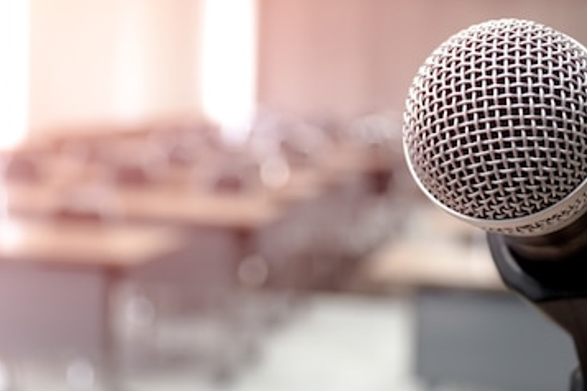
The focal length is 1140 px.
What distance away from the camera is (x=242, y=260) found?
19.1 feet

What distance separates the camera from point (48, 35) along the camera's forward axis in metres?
8.59

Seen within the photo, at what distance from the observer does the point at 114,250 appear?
427cm

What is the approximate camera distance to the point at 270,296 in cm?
732

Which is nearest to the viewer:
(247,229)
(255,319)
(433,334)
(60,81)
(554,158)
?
(554,158)

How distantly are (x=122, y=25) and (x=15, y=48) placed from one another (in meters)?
2.48

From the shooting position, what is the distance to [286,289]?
7619mm

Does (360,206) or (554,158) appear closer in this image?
(554,158)

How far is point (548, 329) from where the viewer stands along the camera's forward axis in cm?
352

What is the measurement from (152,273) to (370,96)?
10068mm

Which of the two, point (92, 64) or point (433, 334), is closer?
point (433, 334)

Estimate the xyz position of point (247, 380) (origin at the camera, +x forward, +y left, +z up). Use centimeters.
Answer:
(562, 23, -91)

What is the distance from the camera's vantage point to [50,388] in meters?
5.41

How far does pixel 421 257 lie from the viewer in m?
4.38

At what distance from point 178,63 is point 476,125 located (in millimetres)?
11643

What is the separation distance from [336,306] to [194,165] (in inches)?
63.9

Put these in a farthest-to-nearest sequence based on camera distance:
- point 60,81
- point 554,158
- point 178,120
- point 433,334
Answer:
point 178,120, point 60,81, point 433,334, point 554,158

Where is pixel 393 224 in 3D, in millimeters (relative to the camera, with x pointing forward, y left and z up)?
(10790, -945, -271)

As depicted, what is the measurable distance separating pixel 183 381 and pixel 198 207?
2.94 feet

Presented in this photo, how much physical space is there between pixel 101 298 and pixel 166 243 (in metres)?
0.56

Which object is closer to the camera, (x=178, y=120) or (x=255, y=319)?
(x=255, y=319)

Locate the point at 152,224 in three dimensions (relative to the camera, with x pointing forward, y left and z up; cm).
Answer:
(571, 71, -14)

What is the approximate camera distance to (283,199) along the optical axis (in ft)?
21.3
